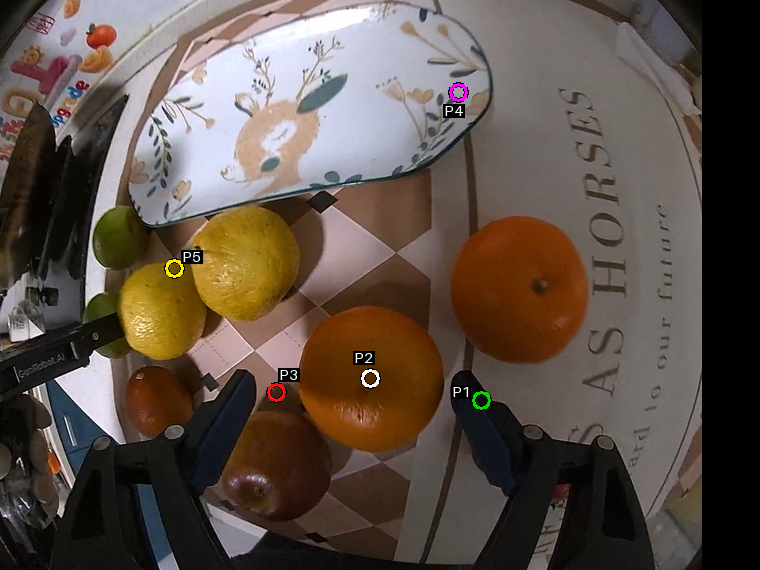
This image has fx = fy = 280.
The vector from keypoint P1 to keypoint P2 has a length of 3.9 cm.
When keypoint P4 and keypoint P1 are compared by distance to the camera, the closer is keypoint P1.
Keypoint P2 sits 9.2 cm from the camera.
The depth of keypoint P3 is 14.5 cm.
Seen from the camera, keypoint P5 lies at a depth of 14.0 cm.
